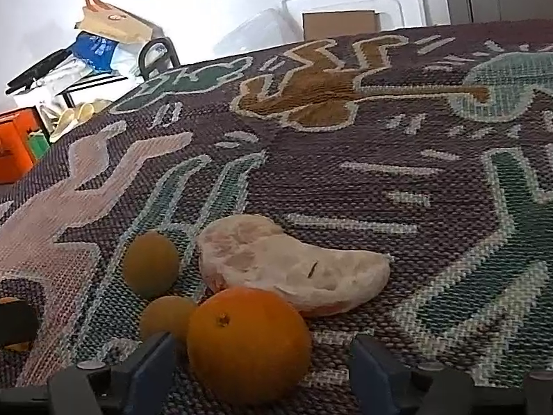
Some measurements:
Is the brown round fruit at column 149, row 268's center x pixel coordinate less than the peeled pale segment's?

yes

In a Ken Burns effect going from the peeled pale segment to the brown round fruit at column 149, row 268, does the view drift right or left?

left

